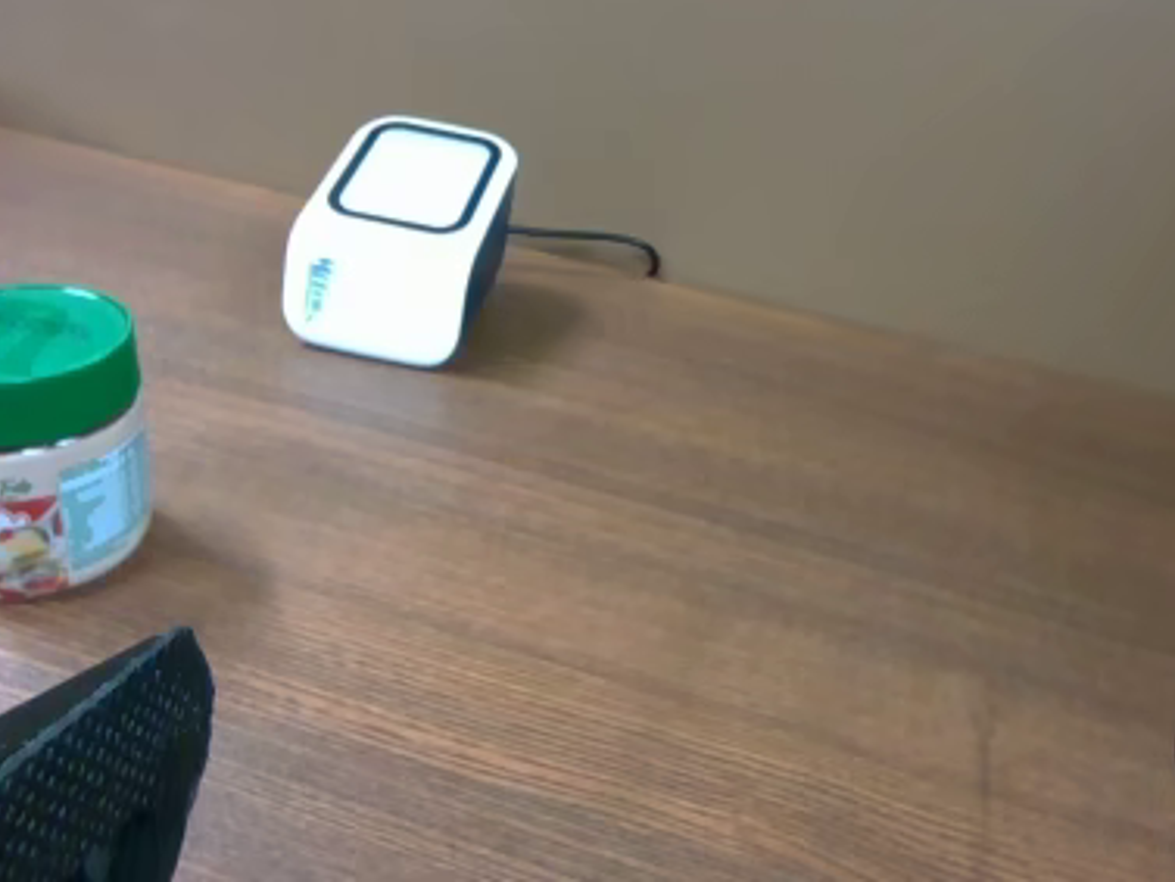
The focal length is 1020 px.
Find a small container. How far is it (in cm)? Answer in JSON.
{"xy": [14, 372], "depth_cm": 29.5}
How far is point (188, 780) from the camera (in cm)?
9.2
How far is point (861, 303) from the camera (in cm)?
63.1
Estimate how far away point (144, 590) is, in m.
0.34
